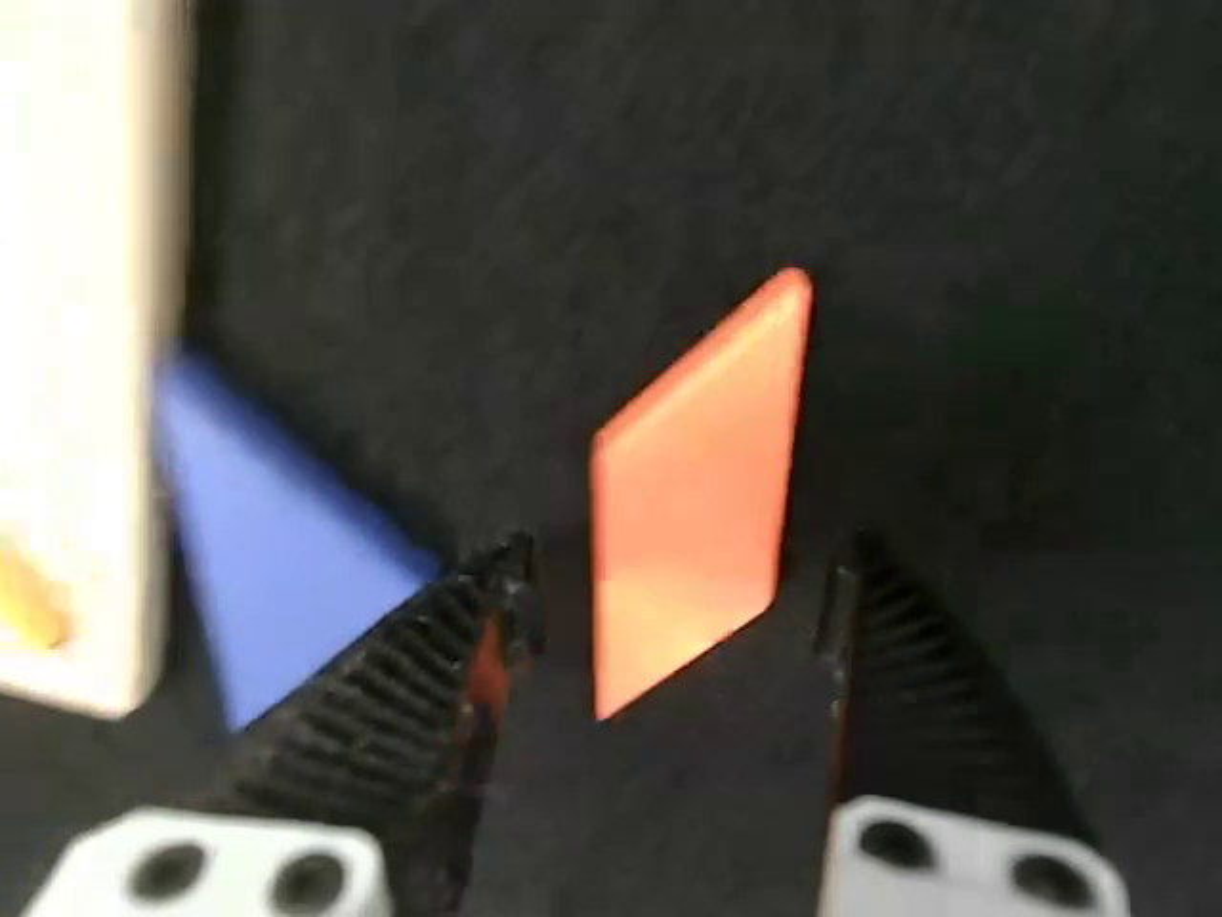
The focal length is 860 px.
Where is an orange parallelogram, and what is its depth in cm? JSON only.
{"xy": [697, 480], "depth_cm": 12.0}
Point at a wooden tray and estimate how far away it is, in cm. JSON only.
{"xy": [86, 344], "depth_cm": 11.5}
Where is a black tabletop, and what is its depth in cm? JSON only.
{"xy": [955, 172], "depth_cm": 10.3}
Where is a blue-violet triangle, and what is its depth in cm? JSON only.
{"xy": [270, 537], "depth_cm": 12.5}
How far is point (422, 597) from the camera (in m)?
0.11
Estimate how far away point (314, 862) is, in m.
0.07
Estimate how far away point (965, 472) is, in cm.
12.2
